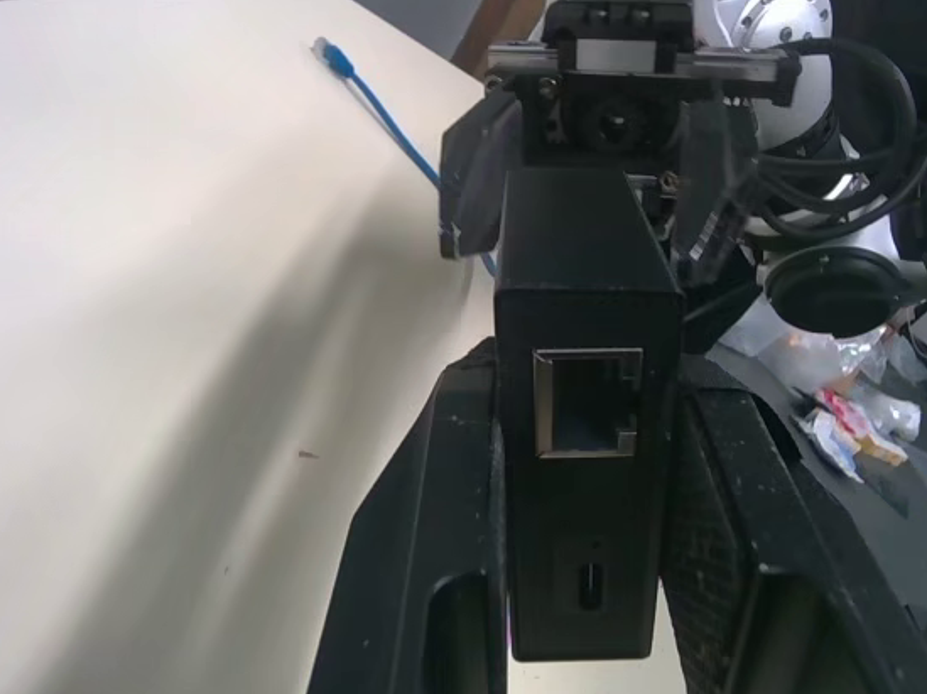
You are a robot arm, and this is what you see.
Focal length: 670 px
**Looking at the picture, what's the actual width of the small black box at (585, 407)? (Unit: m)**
Around 0.019 meters, I'd say.

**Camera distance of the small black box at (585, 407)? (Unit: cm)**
It's roughly 7.4 centimeters from the lens.

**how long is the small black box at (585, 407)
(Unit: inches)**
Around 2.8 inches, longest side.

